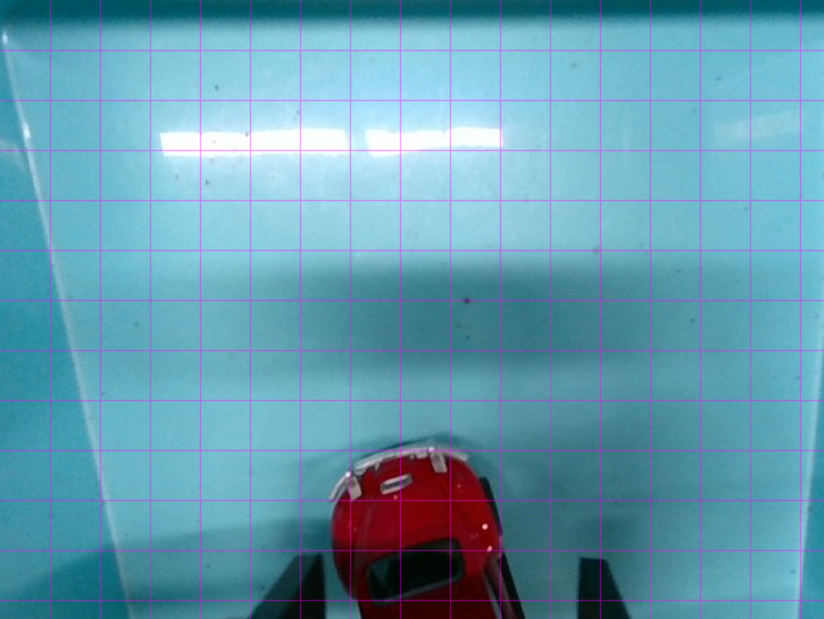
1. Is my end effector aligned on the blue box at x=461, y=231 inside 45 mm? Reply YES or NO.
NO
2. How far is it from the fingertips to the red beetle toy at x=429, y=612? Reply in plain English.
Around 18 mm, I'd say.
